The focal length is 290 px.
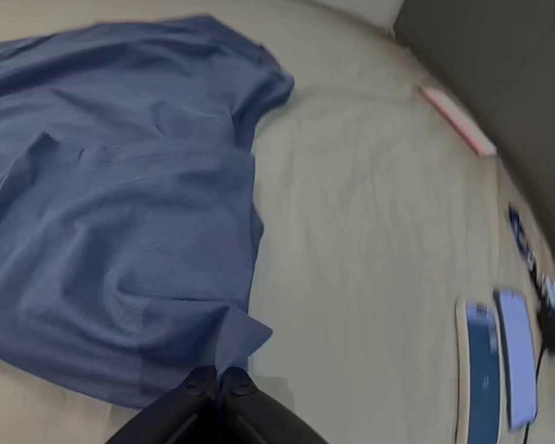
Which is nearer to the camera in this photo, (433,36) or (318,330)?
(318,330)

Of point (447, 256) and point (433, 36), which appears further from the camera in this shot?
point (433, 36)

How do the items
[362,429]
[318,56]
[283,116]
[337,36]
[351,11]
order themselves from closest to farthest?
[362,429]
[283,116]
[318,56]
[337,36]
[351,11]

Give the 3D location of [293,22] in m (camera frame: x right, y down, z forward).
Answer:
(0.058, -0.469, 0.582)

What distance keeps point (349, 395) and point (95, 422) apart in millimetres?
152

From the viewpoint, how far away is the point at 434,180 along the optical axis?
1.122 feet

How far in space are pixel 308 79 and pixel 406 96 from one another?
240mm

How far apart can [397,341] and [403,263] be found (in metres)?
0.071

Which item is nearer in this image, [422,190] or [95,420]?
[95,420]

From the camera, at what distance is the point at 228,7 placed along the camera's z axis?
54.1cm

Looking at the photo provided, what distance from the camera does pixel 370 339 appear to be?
0.609 feet

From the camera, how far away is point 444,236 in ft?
0.929

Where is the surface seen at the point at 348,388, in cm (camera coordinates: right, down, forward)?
(5.0, 10.4, 16.1)

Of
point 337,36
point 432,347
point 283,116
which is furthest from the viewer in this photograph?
point 337,36

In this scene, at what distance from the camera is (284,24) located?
1.807 feet

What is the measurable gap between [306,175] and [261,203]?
6.1cm

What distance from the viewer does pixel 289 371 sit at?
15.6 cm

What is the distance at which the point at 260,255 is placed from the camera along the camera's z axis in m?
0.195

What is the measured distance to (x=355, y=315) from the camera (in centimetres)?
19.2

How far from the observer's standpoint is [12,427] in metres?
0.079

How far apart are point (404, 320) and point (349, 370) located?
66 millimetres

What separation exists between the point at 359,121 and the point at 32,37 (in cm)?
51.2

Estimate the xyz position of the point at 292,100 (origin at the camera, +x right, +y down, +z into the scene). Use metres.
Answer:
(0.022, -0.148, 0.333)
